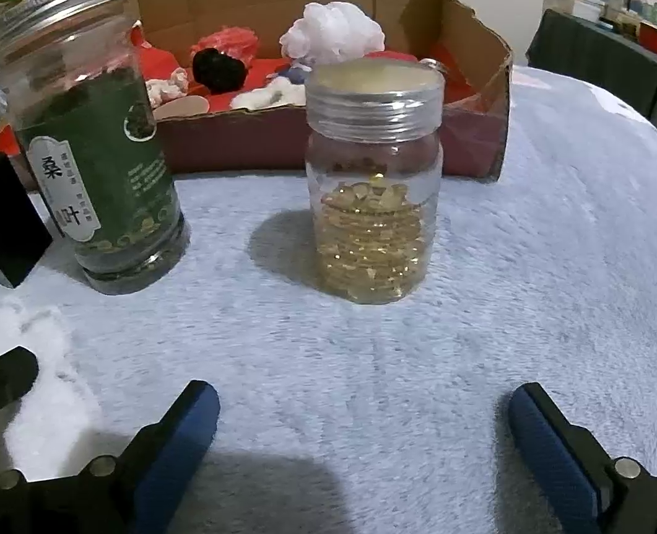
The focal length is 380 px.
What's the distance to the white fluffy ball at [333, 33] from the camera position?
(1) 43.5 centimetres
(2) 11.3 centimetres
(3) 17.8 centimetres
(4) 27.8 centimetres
(4)
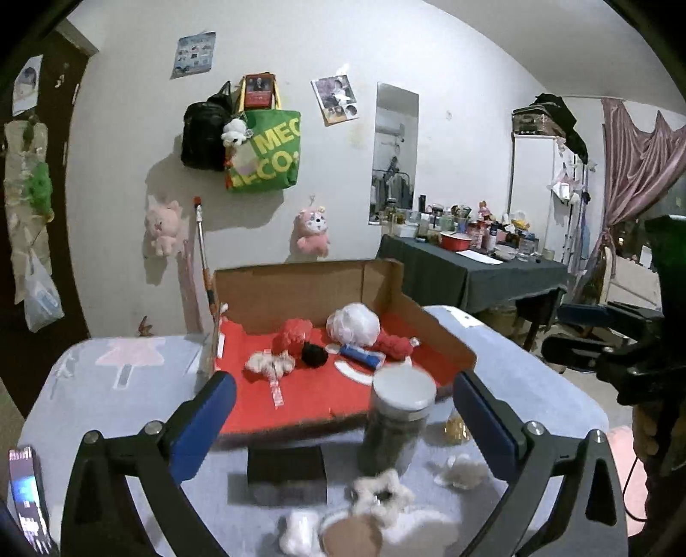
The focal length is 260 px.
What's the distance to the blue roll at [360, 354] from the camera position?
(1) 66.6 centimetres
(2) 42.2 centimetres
(2)
